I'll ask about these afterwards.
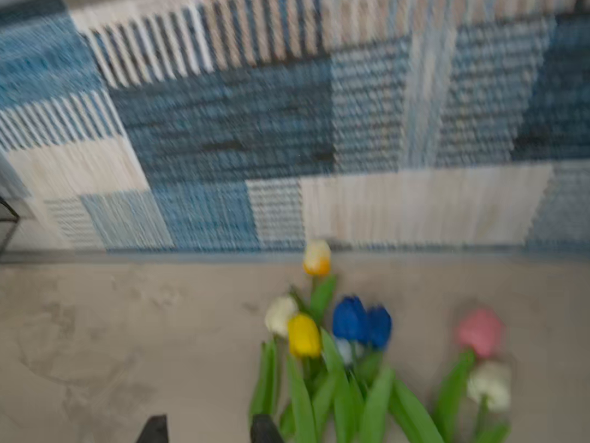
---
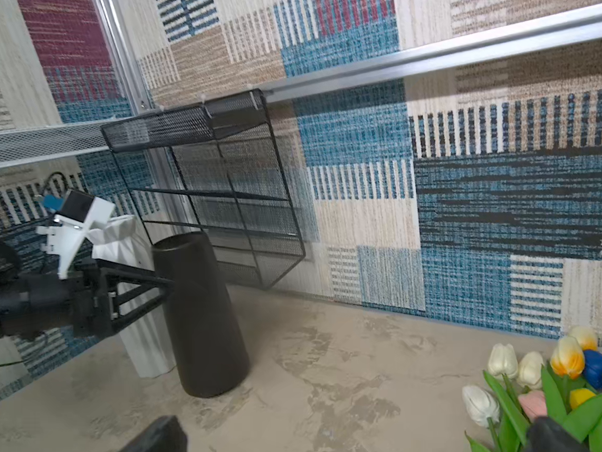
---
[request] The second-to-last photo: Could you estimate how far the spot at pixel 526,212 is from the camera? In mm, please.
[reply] 494
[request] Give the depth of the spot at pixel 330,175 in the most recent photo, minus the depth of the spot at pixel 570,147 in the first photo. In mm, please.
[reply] 220
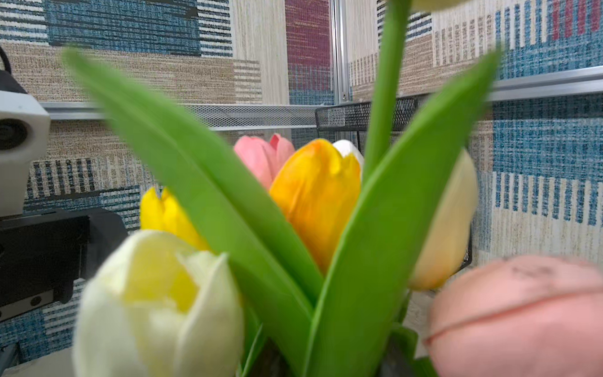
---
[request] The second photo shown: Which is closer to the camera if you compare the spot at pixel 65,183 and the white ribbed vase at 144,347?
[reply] white ribbed vase at 144,347
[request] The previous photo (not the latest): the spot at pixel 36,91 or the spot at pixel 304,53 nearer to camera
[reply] spot at pixel 304,53
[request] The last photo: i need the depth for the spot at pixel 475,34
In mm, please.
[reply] 491
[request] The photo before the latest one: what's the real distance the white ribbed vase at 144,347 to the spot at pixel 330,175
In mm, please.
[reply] 405
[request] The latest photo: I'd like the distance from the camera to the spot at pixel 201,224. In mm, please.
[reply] 76
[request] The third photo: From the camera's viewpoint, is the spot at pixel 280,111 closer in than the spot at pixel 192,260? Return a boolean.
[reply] false
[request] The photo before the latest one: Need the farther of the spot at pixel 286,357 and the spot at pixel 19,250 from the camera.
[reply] spot at pixel 19,250
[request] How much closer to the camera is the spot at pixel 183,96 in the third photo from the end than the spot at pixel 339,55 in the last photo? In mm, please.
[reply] 414
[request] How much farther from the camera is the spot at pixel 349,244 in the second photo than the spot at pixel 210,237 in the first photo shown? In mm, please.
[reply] 118
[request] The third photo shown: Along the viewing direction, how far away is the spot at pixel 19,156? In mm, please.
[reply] 181
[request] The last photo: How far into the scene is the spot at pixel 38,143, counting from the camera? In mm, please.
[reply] 181
